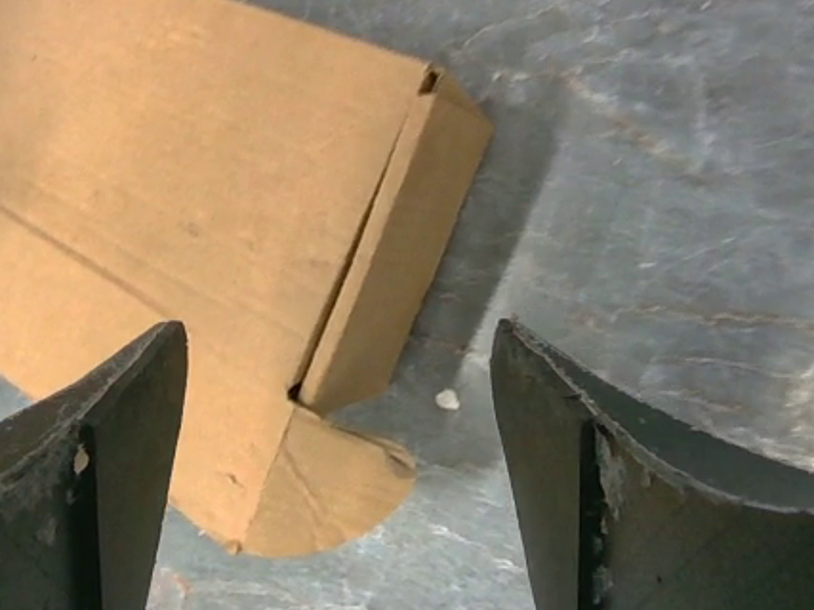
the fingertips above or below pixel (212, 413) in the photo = Above.
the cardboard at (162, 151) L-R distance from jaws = 2.0 inches to the left.
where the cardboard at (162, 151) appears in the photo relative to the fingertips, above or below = Above.
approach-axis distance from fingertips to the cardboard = 3.1 inches.
